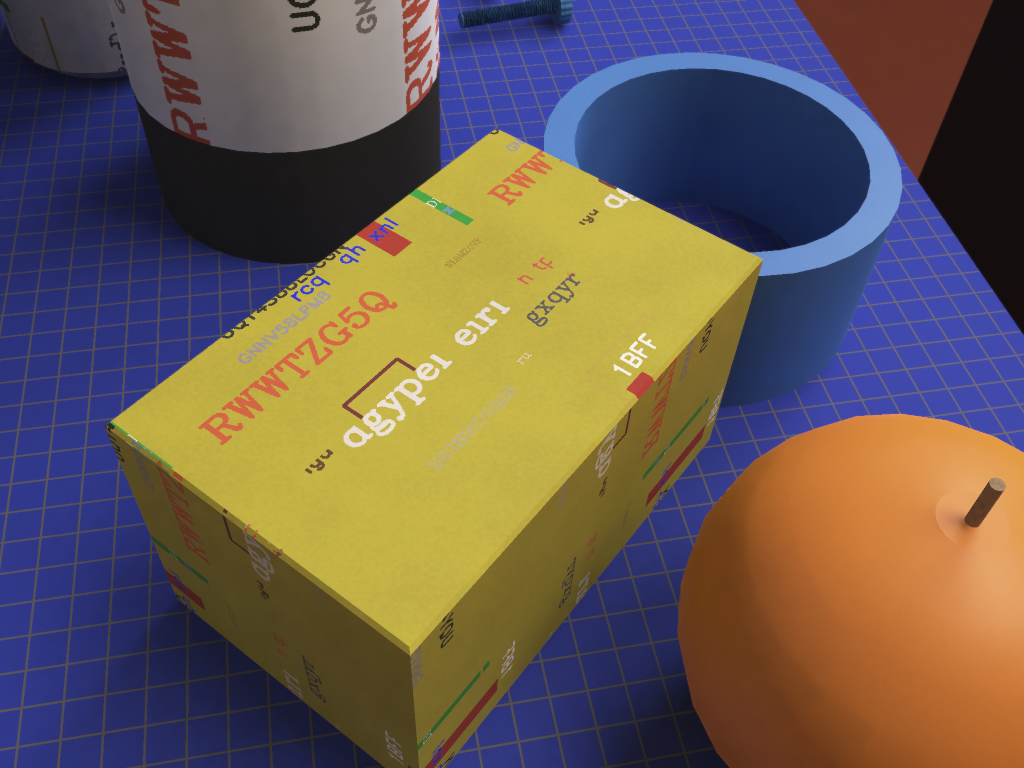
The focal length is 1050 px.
I wonder if the box seen at (438, 439) is further away from the camera than the bolt seen at (517, 12). Answer yes or no.
Answer: no
Distance between the bolt seen at (517, 12) and the box seen at (438, 439) please
Answer: 248 millimetres
Is the surface at (747, 136) set back farther from the camera than the surface at (384, 462)? Answer yes or no.
Answer: yes
How far is the surface at (208, 576) from where the picture was taken?
Answer: 205 millimetres
Measure how far the surface at (384, 462) and the surface at (708, 589) are from each other.
Answer: 61 millimetres
Which is closer to the camera if you compare the surface at (403, 383) and the surface at (425, 175)?
Answer: the surface at (403, 383)
Find out if the surface at (708, 589) is farther than 100 millimetres from the camera
Answer yes or no.
Answer: yes
